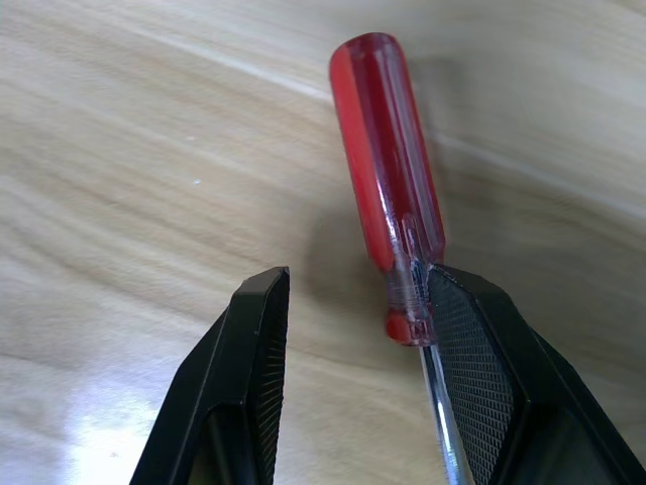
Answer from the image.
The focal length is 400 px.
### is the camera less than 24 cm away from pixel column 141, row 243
yes

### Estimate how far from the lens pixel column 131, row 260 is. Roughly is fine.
Pixel column 131, row 260 sits about 12 cm away.

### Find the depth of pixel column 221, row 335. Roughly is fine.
Estimated at 7 cm.

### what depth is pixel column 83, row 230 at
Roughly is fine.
Roughly 12 cm.

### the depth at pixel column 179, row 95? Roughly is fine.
Approximately 12 cm.

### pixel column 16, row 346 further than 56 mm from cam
yes

